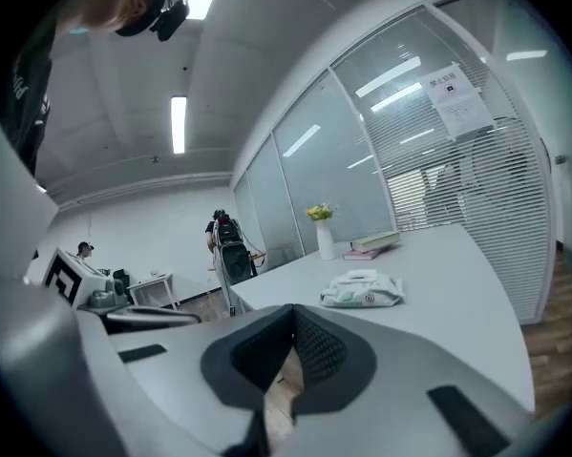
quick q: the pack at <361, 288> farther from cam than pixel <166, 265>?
no
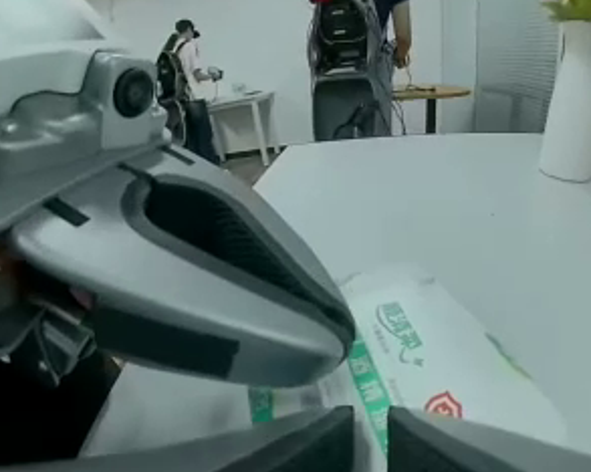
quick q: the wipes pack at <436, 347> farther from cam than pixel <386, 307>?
no
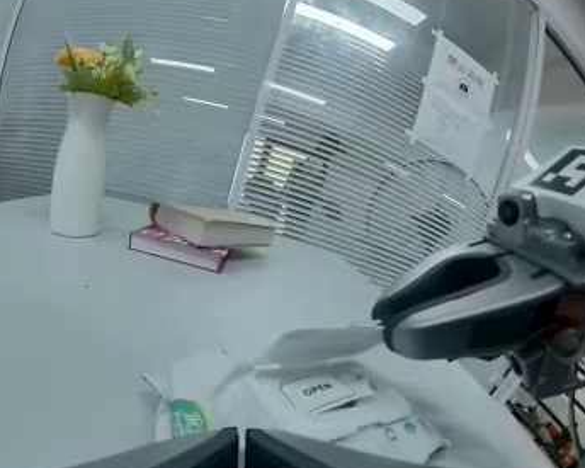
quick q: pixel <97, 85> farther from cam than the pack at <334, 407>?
yes
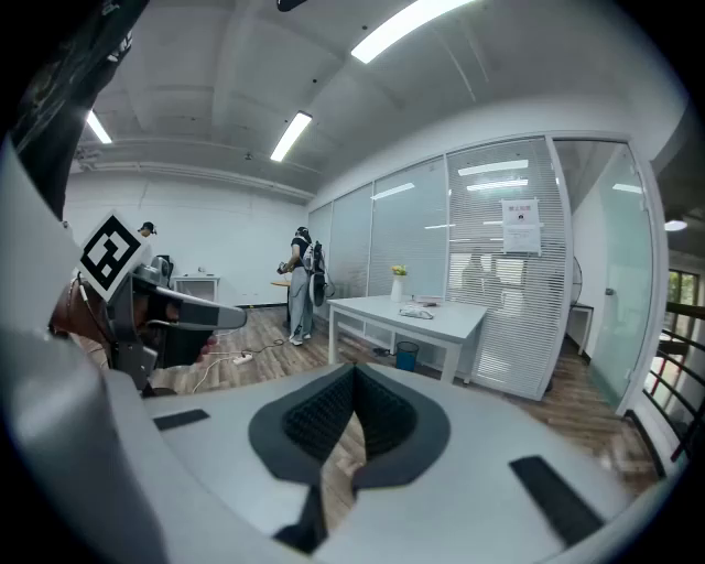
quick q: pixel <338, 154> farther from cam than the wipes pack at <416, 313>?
yes
